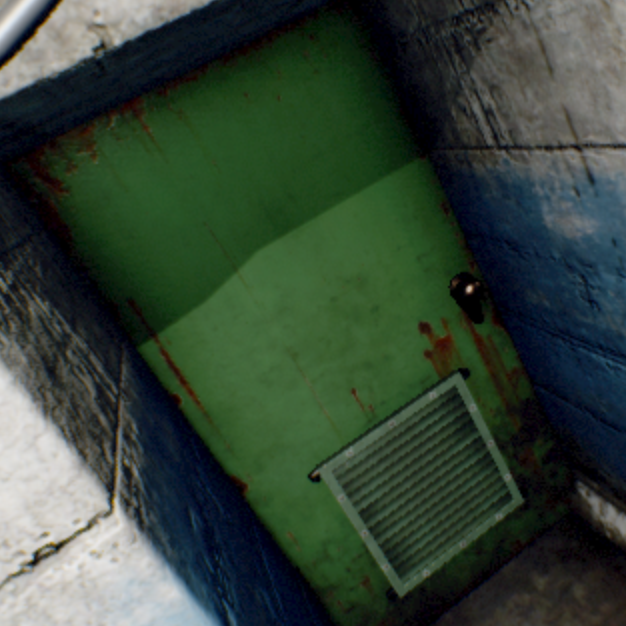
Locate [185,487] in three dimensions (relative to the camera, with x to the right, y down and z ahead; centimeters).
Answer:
(-26, 37, 145)

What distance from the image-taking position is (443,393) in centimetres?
221

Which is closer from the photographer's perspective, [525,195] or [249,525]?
[525,195]

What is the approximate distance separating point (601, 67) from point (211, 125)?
1102 millimetres

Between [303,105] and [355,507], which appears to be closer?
[303,105]

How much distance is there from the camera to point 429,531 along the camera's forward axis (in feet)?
7.71

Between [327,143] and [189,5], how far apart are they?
1155 millimetres

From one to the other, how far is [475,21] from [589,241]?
23.2 inches

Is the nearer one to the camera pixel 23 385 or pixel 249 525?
pixel 23 385

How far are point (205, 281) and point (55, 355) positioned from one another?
83 centimetres

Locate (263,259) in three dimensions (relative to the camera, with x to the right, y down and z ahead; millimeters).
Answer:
(-136, -167, 1980)

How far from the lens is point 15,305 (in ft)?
3.65

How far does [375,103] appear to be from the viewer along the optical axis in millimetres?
1952

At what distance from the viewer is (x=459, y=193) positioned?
203 centimetres

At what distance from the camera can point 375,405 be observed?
2188mm

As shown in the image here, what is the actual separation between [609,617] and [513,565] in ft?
1.48

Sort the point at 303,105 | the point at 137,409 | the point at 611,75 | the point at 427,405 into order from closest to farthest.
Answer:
1. the point at 611,75
2. the point at 137,409
3. the point at 303,105
4. the point at 427,405

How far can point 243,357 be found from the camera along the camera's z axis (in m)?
2.03

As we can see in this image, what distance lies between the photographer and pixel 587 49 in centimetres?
113

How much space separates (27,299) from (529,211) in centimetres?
121

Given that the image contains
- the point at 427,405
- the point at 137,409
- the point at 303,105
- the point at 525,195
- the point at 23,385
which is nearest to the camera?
the point at 23,385

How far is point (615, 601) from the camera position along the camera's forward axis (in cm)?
213

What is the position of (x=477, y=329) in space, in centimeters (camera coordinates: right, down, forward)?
(60, 5, 222)
